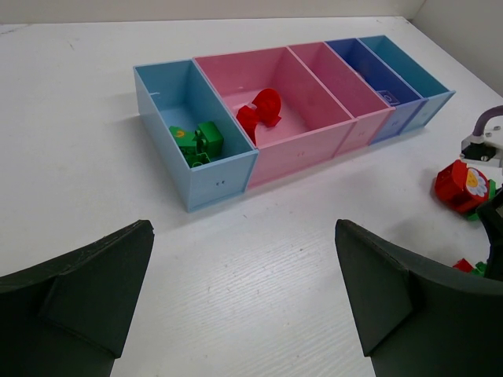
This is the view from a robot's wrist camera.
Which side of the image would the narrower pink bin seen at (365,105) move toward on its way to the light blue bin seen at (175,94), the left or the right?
left
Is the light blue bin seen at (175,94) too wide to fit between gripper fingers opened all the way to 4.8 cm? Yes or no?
yes
